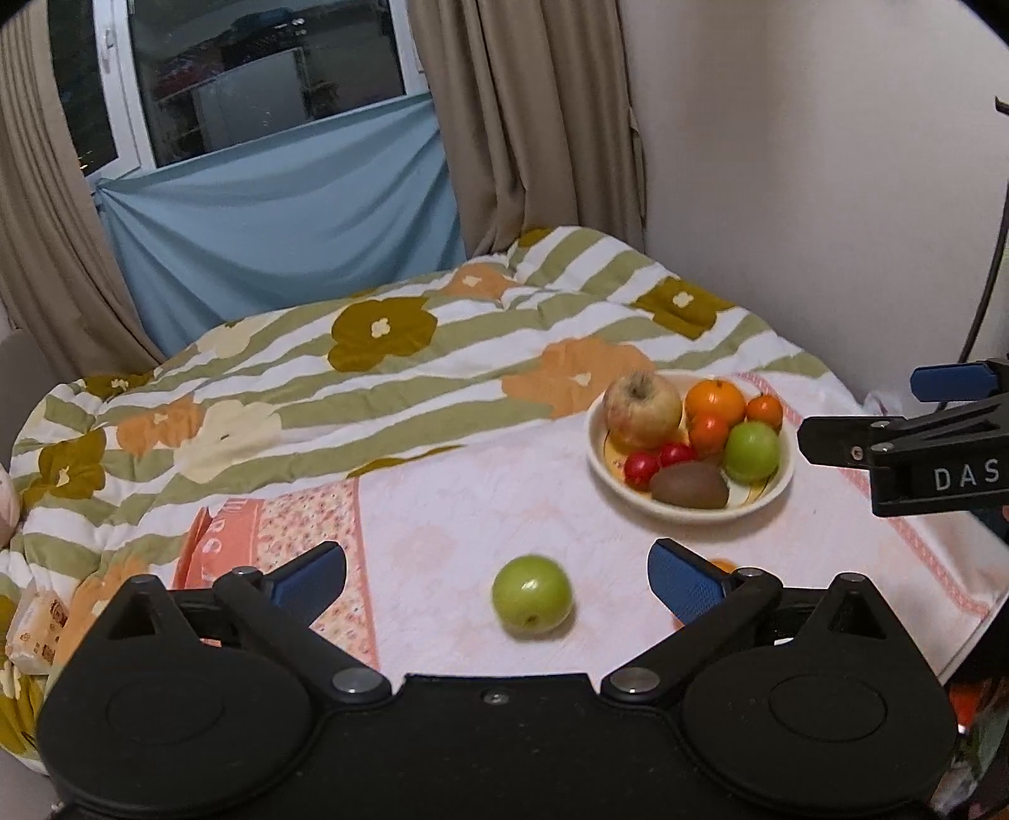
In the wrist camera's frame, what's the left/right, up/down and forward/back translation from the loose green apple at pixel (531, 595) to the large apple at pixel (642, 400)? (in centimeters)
10.4 right, then 13.2 up, then 10.6 forward
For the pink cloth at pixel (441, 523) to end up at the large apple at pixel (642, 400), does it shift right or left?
right
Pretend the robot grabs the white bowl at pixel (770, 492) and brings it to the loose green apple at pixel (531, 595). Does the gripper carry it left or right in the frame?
left
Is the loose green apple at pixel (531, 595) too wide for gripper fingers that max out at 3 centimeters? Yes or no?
yes
